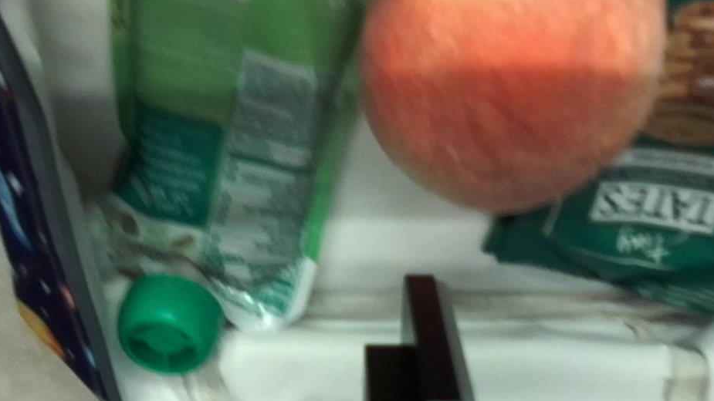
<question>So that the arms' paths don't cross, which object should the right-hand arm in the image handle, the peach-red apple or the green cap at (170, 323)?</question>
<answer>The peach-red apple</answer>
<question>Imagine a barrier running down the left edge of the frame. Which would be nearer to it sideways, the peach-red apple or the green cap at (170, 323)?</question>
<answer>The green cap</answer>
